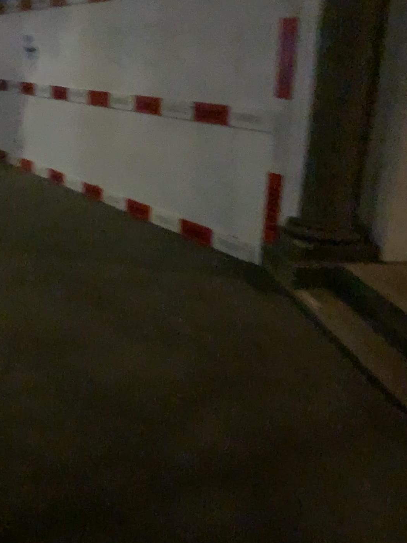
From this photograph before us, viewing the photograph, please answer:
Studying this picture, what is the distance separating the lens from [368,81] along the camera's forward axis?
3726 millimetres

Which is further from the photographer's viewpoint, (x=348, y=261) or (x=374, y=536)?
(x=348, y=261)

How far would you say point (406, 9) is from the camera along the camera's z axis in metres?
3.69

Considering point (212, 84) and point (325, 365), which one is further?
point (212, 84)

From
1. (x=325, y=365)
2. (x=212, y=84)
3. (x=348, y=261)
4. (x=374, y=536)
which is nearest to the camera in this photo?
(x=374, y=536)

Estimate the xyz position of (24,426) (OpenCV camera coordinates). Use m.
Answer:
(-0.68, 0.59, 2.41)

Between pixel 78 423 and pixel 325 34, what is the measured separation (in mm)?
2700

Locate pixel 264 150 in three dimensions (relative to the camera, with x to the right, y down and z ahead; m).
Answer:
(0.44, -0.87, 4.41)

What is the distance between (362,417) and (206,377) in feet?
2.40

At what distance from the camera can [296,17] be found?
12.8ft

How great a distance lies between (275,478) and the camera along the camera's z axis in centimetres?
218

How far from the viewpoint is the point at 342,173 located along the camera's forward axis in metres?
3.86

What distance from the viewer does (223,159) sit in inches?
188

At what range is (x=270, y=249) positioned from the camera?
14.0ft

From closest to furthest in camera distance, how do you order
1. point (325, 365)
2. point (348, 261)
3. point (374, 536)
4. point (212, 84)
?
point (374, 536) → point (325, 365) → point (348, 261) → point (212, 84)

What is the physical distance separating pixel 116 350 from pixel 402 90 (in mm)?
2358

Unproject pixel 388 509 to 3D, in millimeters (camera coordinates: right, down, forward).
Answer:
(610, 784, 2030)

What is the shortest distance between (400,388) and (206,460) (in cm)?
104

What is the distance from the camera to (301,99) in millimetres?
3961

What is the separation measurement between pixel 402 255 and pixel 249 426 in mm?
2053

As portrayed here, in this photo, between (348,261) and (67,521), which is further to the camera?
(348,261)

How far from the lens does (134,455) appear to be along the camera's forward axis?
226cm

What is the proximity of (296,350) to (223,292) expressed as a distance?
2.93 ft
